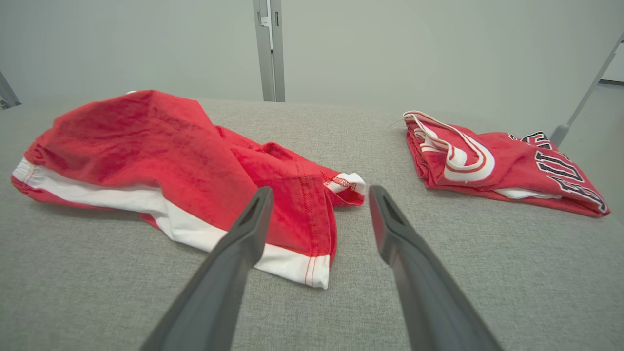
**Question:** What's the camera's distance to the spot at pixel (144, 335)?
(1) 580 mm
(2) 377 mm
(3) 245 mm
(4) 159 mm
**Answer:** (4)

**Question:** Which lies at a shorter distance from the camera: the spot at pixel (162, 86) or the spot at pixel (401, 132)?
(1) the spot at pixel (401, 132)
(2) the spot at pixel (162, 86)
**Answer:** (1)

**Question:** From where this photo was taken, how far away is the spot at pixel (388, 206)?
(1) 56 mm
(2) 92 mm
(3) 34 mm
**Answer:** (2)

